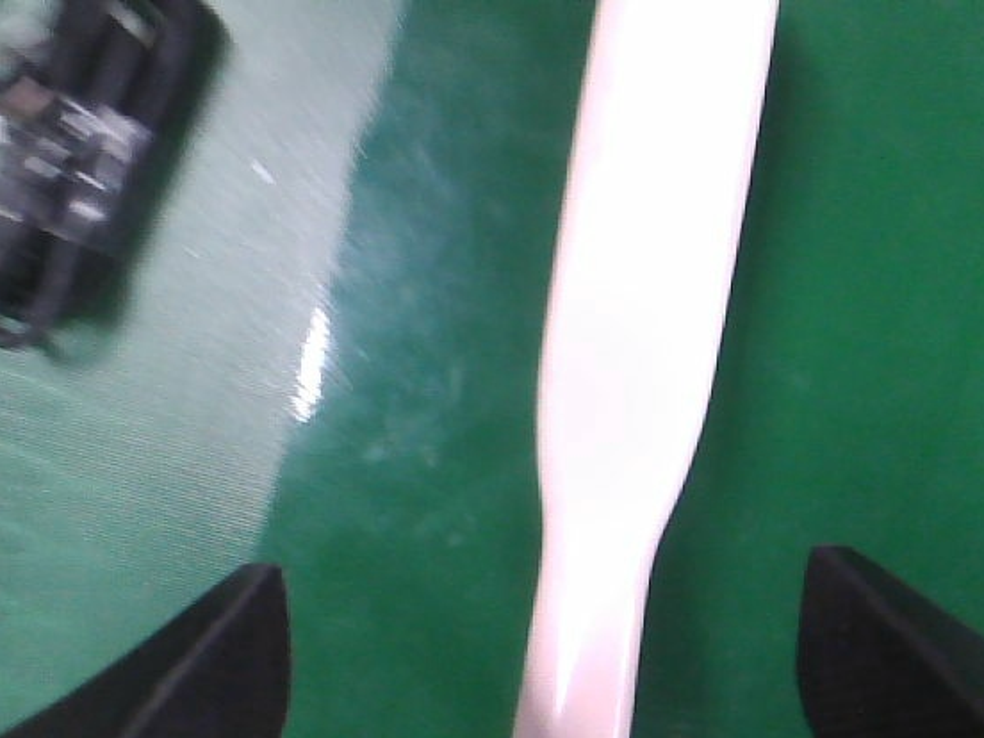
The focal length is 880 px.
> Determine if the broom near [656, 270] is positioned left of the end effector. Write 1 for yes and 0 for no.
0
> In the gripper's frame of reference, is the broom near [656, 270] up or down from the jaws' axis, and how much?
up 1.1in
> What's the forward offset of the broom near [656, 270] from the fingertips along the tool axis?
3.6in
